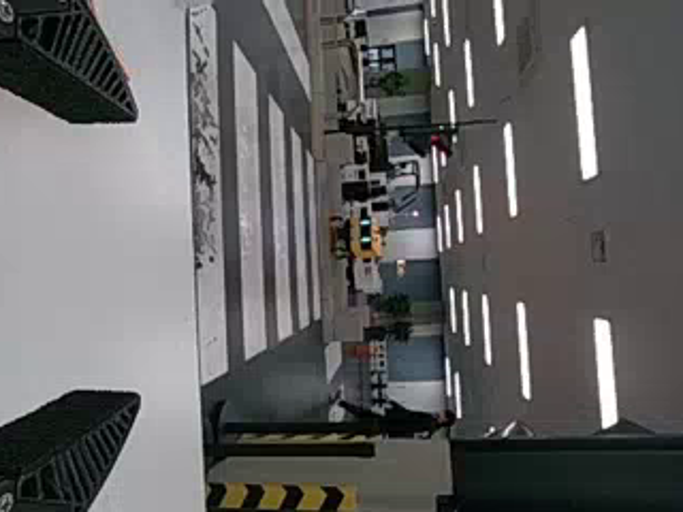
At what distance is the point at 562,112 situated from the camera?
460.2 cm

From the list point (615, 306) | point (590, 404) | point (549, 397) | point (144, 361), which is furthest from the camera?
point (549, 397)

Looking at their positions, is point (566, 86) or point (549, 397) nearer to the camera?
point (566, 86)

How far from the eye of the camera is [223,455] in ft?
7.173

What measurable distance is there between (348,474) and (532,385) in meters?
4.236

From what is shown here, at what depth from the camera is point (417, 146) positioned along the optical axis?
652.6 cm

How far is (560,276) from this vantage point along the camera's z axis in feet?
15.670

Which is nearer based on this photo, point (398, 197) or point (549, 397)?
point (549, 397)

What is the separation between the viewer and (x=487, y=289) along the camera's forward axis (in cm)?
812.1

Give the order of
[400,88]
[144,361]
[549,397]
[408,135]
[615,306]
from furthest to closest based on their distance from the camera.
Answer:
[400,88]
[408,135]
[549,397]
[615,306]
[144,361]

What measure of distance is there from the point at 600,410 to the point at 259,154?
3541mm

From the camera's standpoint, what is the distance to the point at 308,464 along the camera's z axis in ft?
7.954

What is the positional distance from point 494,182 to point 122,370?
7513 mm

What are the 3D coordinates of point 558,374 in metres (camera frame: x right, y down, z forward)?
(2.231, 1.228, 4.949)

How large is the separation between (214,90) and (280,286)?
6.340 ft

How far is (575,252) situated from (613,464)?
10.927ft

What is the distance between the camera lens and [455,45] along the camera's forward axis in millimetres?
8904

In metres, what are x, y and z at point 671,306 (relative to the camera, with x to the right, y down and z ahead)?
(2.019, 0.308, 2.974)

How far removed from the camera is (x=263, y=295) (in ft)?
11.820

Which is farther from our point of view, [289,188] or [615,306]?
[289,188]

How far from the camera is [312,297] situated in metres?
5.749

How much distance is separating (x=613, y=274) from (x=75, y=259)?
4009 millimetres

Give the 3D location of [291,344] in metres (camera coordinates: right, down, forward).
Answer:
(-0.494, 0.857, 4.474)
